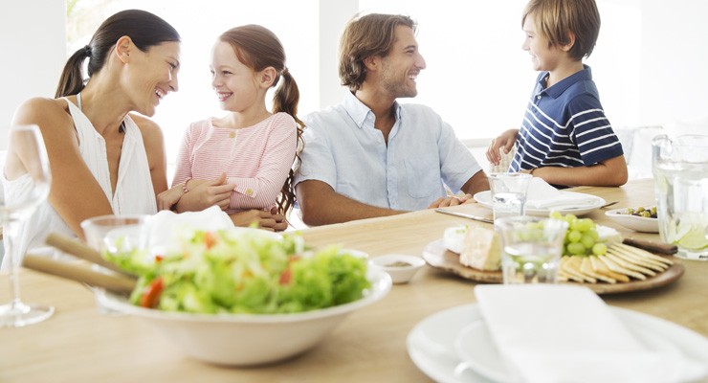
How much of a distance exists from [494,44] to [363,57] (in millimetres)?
4099

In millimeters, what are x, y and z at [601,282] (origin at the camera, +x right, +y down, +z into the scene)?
(389, 144, 1102)

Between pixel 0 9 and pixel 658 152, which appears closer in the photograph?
pixel 658 152

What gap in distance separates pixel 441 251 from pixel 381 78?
1.61m

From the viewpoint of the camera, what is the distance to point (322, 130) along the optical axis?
2623mm

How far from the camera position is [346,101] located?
280 cm

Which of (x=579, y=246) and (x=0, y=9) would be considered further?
(x=0, y=9)

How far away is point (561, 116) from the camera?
2568mm

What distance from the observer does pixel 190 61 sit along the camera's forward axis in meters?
4.93

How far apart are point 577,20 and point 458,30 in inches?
150

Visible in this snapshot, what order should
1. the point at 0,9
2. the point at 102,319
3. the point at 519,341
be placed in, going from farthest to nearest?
the point at 0,9
the point at 102,319
the point at 519,341

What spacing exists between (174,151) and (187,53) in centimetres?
70

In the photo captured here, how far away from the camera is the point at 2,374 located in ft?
2.63

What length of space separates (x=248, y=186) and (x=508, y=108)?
195 inches

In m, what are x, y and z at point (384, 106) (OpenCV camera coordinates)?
(0.12, -0.34, 2.81)

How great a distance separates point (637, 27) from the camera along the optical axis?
6934 millimetres

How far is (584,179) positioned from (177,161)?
1.42m

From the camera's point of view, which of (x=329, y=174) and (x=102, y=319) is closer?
(x=102, y=319)

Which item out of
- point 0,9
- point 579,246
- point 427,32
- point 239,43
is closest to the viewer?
point 579,246

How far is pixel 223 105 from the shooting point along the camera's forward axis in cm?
245

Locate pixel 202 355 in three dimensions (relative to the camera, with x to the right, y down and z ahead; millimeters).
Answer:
(-172, 186, 796)

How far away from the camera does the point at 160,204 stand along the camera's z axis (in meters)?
2.29

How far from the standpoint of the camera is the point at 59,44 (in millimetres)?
3885
